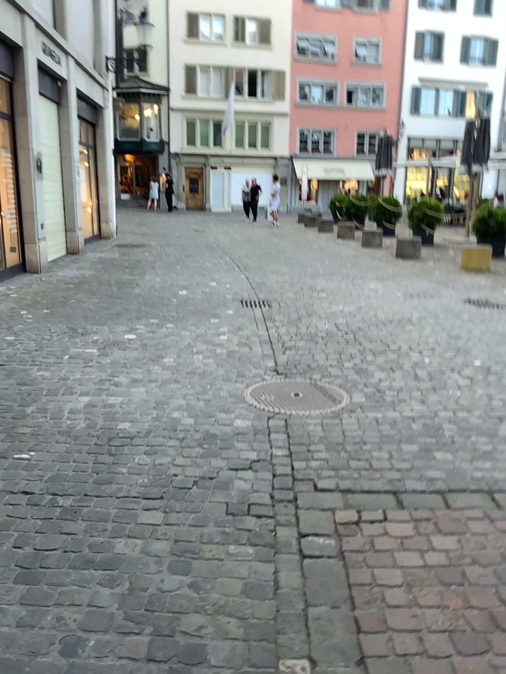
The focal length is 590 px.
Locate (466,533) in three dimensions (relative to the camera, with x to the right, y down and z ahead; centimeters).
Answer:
(85, 78, 234)

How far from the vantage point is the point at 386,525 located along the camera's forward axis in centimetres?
241

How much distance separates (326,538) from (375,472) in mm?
651

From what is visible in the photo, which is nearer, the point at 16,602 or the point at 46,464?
the point at 16,602

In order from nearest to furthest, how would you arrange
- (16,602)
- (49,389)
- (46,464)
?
(16,602)
(46,464)
(49,389)

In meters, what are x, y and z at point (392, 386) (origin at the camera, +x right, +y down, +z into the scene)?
(0.97, 0.35, 4.10)

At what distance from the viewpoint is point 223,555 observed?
2191mm

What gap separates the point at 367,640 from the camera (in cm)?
179

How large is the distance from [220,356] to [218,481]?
6.92ft

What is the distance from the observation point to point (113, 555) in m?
2.16

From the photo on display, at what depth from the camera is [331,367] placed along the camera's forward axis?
456cm

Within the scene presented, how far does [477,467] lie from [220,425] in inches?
55.4

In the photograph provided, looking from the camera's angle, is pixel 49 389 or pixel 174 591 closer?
pixel 174 591

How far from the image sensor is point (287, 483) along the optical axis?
2.76 m

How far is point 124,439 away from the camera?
3.16m

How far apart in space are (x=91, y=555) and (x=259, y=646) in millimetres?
735

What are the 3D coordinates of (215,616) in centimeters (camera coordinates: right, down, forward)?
(-12, 88, 187)

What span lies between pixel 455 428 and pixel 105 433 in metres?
1.98

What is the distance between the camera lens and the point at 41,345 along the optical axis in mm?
4869

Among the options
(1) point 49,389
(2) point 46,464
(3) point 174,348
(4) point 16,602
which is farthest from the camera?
(3) point 174,348

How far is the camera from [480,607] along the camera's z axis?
192 centimetres

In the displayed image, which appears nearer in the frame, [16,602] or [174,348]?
[16,602]

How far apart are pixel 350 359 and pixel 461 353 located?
3.04 feet
